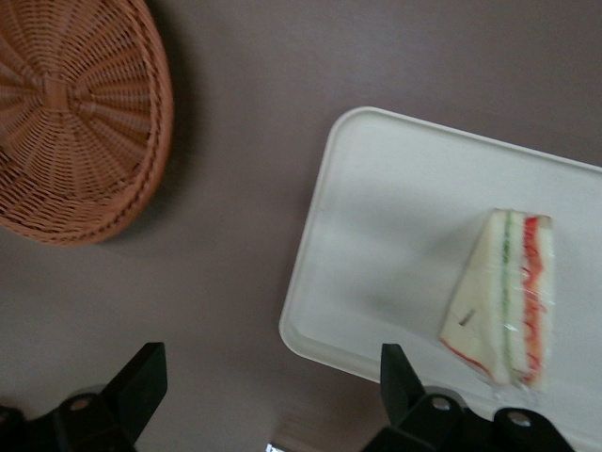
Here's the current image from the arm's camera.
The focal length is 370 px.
Along the camera's viewing axis, the point at (120,134) is 14.4 inches out.
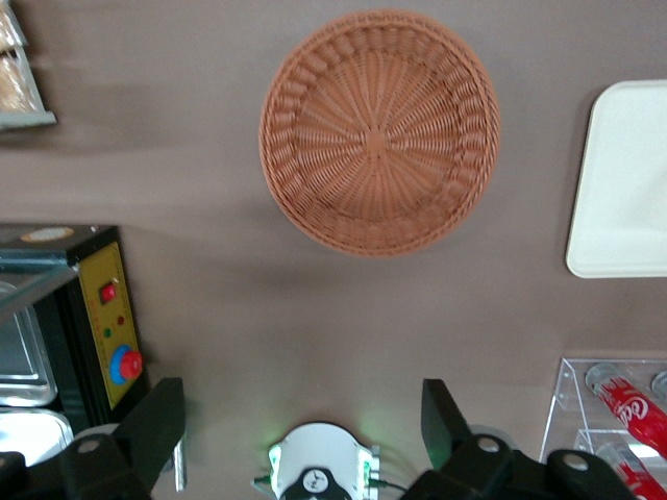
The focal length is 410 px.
Along the camera's viewing axis, the point at (180,42) is 20.2 inches out.
